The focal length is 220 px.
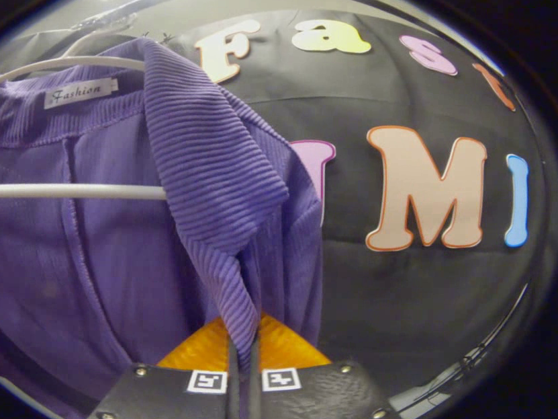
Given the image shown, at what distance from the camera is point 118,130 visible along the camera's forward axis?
92mm

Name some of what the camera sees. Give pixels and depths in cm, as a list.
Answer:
- garment (106,231): 9.2 cm

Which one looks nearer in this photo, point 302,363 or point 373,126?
point 302,363

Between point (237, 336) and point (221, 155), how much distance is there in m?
0.100

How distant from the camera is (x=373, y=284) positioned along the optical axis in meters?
0.460

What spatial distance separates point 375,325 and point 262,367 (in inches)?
21.62

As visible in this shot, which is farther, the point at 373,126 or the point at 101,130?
the point at 373,126

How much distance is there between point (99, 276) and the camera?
0.286 feet

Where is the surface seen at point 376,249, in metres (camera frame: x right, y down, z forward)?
(0.226, 0.096, 0.446)

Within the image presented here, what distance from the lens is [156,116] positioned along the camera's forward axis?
76 millimetres

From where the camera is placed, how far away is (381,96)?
405 mm

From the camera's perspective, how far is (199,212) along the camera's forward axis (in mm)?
87

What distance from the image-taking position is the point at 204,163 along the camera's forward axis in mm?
88

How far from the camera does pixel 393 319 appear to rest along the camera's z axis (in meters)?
0.442

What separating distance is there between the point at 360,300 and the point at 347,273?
9.6cm

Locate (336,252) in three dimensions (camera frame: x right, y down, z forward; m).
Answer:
(0.140, 0.112, 0.485)

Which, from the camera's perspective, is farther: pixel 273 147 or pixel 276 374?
pixel 273 147

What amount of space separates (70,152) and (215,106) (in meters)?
0.094
